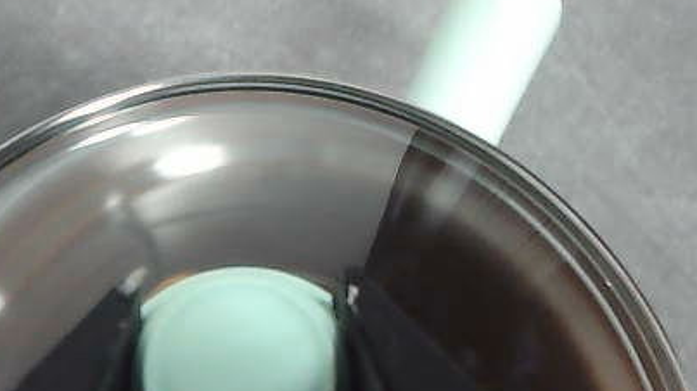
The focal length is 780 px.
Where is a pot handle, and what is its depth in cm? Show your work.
Pixel: (493, 33)
Edge pixels: (441, 18), (537, 66)
Apparent size = √((537 − 441)² + (66 − 18)²) = 107 px
Physical size ≈ 3.0 cm
Depth = focal length × physical size ÷ apparent size = 780 × 3.0 ÷ 107 = 21.9 cm
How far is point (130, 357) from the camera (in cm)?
11.0
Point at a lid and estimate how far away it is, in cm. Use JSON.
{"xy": [305, 179], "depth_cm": 17.0}
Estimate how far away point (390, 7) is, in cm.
37.2
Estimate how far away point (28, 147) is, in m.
0.159
